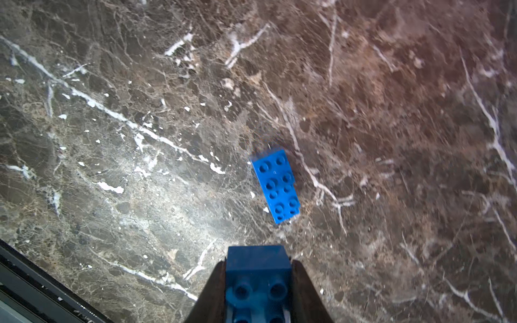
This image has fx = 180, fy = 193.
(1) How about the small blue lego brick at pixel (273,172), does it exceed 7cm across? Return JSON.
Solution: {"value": false}
